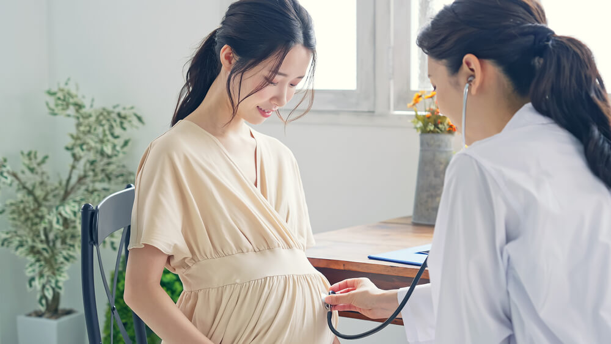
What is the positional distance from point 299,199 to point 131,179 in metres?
1.81

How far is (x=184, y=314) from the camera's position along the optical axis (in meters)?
1.23

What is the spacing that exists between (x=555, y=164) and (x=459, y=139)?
156cm

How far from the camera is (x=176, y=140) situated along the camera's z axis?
47.4 inches

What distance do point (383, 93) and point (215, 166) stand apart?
139 cm

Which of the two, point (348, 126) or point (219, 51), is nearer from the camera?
point (219, 51)

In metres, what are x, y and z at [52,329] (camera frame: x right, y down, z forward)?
(-1.22, 0.76, 2.99)

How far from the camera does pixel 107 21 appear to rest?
10.1 feet

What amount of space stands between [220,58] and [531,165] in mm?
722

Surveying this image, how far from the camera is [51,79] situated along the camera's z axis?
10.6 ft

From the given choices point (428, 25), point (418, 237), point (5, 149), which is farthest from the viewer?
point (5, 149)

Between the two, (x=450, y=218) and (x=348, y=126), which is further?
(x=348, y=126)

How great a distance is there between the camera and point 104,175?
2.99 m

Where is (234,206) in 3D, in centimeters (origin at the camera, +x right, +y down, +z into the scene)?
(-14, 7, 123)

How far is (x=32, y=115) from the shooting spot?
10.3ft

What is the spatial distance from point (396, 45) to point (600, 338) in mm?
1796

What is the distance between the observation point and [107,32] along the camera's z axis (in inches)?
121

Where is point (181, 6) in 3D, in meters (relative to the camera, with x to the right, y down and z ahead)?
(-0.57, -0.76, 2.86)

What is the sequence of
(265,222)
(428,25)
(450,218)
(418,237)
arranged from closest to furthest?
(450,218)
(428,25)
(265,222)
(418,237)

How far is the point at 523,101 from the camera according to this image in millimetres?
921

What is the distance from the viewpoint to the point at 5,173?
2.80m

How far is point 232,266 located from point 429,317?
15.3 inches

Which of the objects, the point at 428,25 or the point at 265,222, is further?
the point at 265,222
